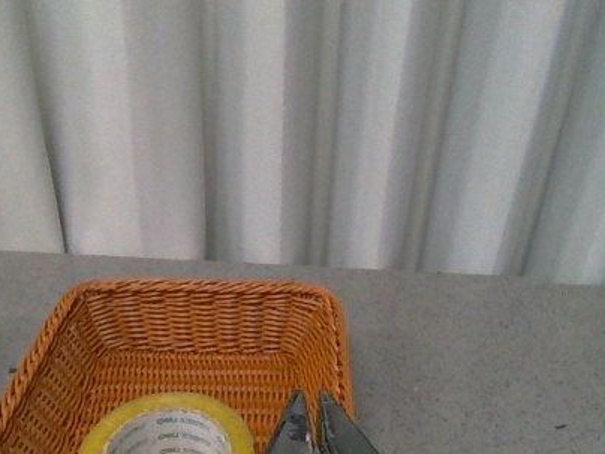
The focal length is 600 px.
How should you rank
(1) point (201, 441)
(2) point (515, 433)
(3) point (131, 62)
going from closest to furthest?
(1) point (201, 441) < (2) point (515, 433) < (3) point (131, 62)

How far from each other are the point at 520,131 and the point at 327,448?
600 mm

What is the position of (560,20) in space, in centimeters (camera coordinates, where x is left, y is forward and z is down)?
(-23.3, 57.8, -18.7)

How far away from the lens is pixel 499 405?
0.504m

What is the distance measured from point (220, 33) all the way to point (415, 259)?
0.347m

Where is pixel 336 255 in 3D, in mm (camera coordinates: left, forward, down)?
(-40, 731, 35)

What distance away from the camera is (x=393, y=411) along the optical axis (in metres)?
0.490

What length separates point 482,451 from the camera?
0.455m

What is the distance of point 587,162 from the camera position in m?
0.667

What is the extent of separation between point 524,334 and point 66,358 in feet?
1.417

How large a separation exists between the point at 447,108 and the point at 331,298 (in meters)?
0.273

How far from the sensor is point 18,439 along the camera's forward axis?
376 millimetres

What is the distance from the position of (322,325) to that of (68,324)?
21.4 cm

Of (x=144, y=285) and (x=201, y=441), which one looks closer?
(x=201, y=441)

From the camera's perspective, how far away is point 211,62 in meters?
0.623

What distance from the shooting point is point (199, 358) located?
0.517 m

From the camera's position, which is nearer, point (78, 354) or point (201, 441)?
point (201, 441)

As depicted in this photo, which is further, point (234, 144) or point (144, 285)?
point (234, 144)

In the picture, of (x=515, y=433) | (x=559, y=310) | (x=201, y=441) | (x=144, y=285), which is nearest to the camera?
(x=201, y=441)

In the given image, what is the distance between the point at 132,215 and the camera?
681 millimetres

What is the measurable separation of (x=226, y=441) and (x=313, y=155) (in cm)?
38.2

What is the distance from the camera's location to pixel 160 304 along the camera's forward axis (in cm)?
52.2

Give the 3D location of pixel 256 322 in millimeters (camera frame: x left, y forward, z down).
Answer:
(41, 528, 86)
